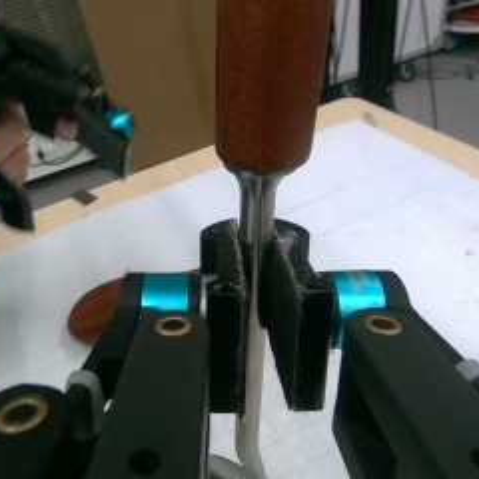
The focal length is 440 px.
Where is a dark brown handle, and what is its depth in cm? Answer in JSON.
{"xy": [272, 30], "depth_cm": 7.5}
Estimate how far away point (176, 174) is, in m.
0.59
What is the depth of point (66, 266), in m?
0.45
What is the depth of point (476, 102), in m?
1.93
